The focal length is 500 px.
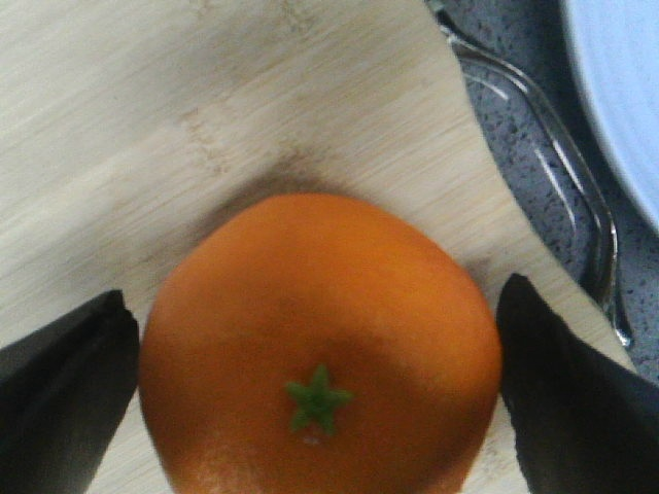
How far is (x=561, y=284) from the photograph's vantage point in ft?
0.46

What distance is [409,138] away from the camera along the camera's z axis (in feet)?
0.46

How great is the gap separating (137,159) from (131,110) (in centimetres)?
1.3

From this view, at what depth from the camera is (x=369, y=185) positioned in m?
0.14

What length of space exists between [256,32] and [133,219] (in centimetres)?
6.0

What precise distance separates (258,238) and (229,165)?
0.156ft

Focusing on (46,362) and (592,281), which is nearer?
(46,362)

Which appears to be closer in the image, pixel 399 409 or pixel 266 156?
pixel 399 409

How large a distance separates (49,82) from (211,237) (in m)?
0.07

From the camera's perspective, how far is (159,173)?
13.6 centimetres

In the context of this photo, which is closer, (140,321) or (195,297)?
(195,297)

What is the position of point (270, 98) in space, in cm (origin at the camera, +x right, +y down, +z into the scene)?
(-1.6, -3.4, 13.6)

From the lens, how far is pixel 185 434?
86 millimetres

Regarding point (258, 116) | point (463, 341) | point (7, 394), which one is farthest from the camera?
point (258, 116)

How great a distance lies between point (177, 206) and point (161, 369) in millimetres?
56

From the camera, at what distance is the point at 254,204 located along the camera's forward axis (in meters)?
0.14

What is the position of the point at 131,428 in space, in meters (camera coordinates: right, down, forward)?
(-0.055, 0.056, 0.139)

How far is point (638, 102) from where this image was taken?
0.472 ft

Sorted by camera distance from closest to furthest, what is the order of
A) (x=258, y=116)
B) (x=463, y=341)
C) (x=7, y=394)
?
(x=7, y=394) < (x=463, y=341) < (x=258, y=116)

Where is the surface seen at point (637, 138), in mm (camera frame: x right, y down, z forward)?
(83, -23, 137)

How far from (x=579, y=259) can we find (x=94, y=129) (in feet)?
0.47

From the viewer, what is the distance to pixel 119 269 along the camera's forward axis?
5.39 inches

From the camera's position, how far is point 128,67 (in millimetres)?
134
